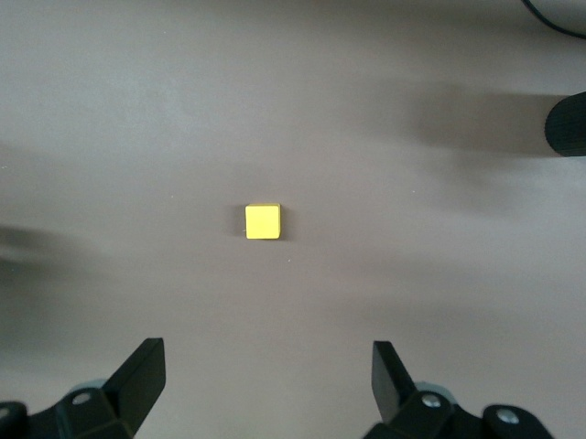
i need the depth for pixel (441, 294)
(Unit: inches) 23.6 in.
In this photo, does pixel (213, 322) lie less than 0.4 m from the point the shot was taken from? No.
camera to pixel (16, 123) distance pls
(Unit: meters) 0.568 m.
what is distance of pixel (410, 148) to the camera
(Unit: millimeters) 566 mm.
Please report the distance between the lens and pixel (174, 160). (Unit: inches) 22.6 in.
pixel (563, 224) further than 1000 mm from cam No.
